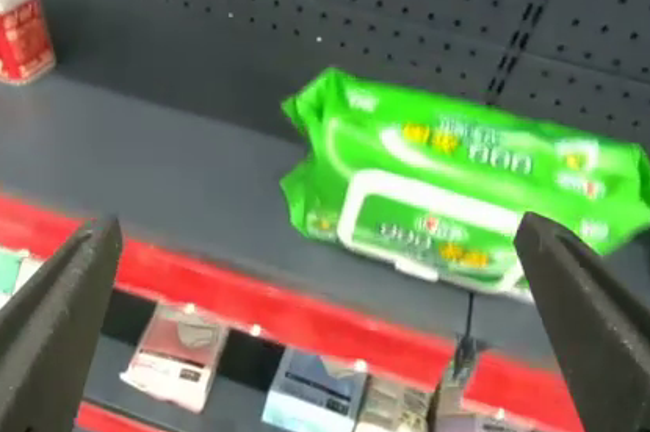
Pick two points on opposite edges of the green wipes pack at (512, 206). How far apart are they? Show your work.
Real size ≈ 17.9 cm
Edges: (309, 157), (630, 235)
Apparent size = √((630 - 309)² + (235 - 157)²) = 330 px
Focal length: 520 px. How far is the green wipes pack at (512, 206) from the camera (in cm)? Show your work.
Depth = focal length · real size / apparent size = 520 · 17.9 / 330 = 28.2 cm
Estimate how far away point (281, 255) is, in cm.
35.7
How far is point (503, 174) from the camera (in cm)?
28.1
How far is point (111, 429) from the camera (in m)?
0.71
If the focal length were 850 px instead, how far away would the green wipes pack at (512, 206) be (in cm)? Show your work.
Depth = focal length · real size / apparent size = 850 · 17.9 / 330 = 46.1 cm
